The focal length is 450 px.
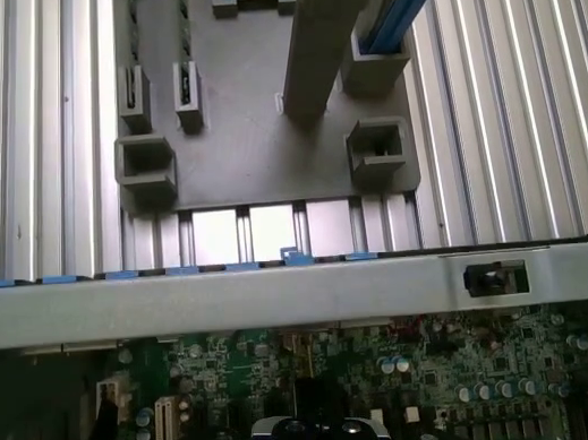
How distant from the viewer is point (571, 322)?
288mm

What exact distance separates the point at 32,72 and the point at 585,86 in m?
0.42

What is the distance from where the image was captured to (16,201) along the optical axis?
11.66 inches

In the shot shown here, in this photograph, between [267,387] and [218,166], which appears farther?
[218,166]

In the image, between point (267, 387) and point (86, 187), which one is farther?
point (86, 187)

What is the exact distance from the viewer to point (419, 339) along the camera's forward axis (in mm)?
277

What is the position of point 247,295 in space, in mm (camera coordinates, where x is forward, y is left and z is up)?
(126, 13, -21)

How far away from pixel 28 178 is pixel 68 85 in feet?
0.24

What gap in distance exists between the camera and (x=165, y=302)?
0.12 m

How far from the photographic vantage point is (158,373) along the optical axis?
26.3 centimetres

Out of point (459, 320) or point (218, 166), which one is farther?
point (218, 166)

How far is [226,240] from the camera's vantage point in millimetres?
302

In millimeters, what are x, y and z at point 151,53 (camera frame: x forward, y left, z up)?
(312, 101, 118)

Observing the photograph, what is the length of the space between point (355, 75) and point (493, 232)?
146mm

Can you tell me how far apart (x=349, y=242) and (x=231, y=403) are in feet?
0.42

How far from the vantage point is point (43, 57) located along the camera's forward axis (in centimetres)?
31.8

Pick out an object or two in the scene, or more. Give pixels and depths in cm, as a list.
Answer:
- case wall (257,296): 12.6 cm

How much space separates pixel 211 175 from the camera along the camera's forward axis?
1.000 ft
